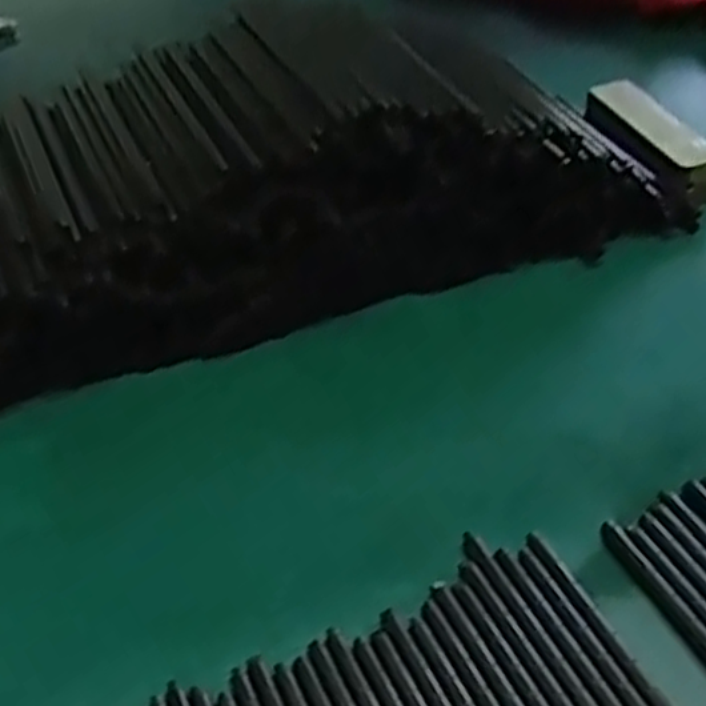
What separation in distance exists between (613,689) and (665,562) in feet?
0.228

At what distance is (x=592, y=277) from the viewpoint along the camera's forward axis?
0.594 metres

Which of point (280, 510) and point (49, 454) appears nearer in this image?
point (280, 510)

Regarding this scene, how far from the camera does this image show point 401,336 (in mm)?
577

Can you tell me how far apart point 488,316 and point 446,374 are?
54 millimetres

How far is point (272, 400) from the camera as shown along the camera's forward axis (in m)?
0.508

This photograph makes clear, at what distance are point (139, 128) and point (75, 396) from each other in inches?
6.36

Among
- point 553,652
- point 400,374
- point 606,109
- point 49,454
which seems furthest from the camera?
point 606,109

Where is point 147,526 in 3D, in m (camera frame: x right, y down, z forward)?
(-0.092, 0.078, 0.450)

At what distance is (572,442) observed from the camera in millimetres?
496

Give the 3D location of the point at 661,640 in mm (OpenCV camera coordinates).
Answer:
(120, 112, 378)

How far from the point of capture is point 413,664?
37.8cm

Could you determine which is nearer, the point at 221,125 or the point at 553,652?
the point at 553,652

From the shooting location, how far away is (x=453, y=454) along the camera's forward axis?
49.6 cm

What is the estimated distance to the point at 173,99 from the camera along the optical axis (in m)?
0.609

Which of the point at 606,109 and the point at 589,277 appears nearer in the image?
the point at 589,277

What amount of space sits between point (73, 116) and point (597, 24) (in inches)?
18.88

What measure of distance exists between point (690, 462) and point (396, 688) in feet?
0.612

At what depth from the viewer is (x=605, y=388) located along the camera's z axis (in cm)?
52.9

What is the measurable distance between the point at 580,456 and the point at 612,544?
0.071 meters

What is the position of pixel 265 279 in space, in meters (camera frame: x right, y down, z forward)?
(-0.046, -0.039, 0.537)

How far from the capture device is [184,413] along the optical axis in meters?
0.505

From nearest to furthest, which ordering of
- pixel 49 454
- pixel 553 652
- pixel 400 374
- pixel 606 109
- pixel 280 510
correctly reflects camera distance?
pixel 553 652
pixel 280 510
pixel 49 454
pixel 400 374
pixel 606 109
